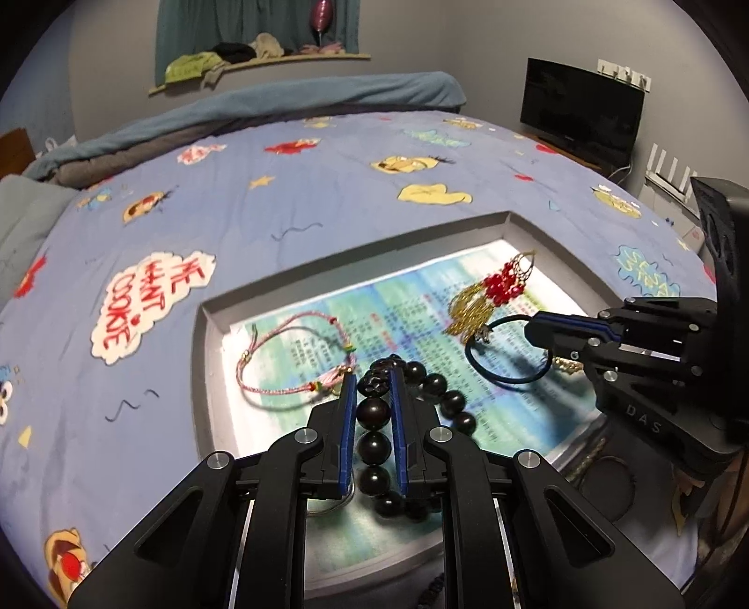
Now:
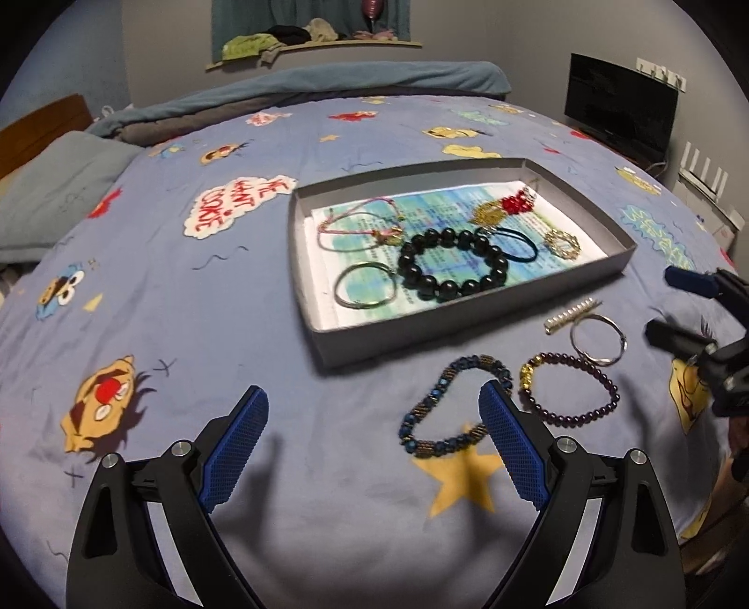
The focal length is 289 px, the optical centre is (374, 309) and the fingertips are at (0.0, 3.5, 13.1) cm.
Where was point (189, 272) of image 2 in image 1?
[102, 423]
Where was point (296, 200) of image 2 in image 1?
[205, 319]
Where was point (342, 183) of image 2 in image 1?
[268, 285]
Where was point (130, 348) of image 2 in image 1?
[72, 519]
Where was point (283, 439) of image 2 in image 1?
out of view
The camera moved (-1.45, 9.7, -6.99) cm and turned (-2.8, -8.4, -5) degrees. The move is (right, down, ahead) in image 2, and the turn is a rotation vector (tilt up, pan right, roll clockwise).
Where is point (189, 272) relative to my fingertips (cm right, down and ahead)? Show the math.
Match in image 1: (102, 423)
Lens distortion: too large to triangulate
Depth by eye: about 23.3 cm
Right of the camera: about -17.6 cm
Down from the camera: about -3.5 cm
From the fingertips = (right, down, depth) - fingertips = (-17.6, -3.5, 23.3) - (0.0, 3.5, 13.1) = (-17.6, -7.0, 10.2) cm
Is that point where the fingertips would close? no
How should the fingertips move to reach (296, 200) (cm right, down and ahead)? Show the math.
Match in image 1: (205, 319)
Lens distortion: too large to triangulate
Depth by eye: about 26.7 cm
Right of the camera: about -7.8 cm
Down from the camera: about -10.9 cm
From the fingertips = (right, down, depth) - fingertips = (-7.8, -10.9, 26.7) - (0.0, 3.5, 13.1) = (-7.8, -14.4, 13.6) cm
Is that point where the fingertips would close? no
